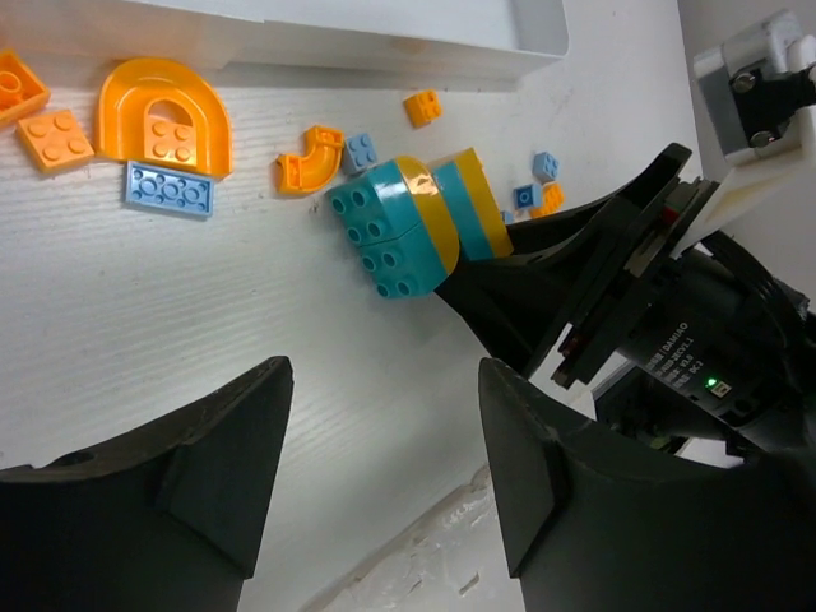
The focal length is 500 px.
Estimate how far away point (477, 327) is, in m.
0.26
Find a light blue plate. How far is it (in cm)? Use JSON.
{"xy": [168, 189], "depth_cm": 19.2}
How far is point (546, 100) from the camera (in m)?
0.38
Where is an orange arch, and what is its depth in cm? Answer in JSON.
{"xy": [167, 77], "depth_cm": 18.8}
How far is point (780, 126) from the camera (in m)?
0.15
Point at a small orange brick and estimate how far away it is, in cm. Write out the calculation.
Pixel: (425, 106)
Edge pixels: (407, 114), (439, 102)
Span in pixels = √((439 - 407)² + (114 - 102)²) = 34 px
Actual span ≈ 2.0 cm
Depth = focal length · actual span / span in pixels = 500 · 2.0 / 34 = 29.4 cm
